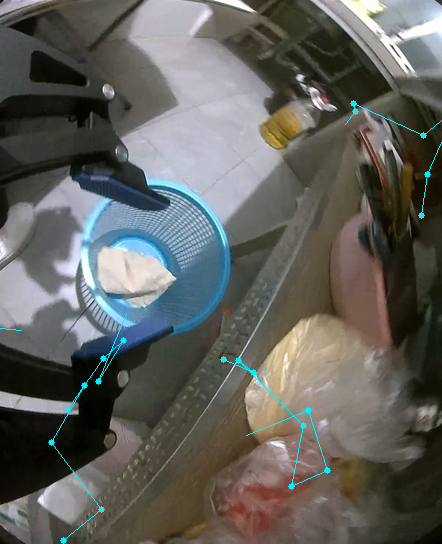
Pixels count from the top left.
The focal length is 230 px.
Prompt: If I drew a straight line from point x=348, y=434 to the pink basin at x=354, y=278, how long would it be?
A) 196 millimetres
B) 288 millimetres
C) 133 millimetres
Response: A

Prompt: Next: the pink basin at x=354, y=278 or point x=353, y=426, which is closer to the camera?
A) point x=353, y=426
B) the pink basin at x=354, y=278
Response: A

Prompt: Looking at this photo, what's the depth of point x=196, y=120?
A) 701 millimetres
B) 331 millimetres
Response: A

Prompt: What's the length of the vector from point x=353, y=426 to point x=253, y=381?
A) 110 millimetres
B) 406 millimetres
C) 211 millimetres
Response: A

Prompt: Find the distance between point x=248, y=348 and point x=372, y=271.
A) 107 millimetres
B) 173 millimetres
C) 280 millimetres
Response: B

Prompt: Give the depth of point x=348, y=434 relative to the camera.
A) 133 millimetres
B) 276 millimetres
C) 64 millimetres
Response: A

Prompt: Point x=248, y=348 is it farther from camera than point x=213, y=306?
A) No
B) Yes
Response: A

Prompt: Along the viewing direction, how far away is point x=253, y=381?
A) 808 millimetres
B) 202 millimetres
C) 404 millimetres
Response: B

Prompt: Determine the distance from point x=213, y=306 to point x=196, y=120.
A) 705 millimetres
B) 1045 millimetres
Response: A

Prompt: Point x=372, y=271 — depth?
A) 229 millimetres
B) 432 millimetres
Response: A

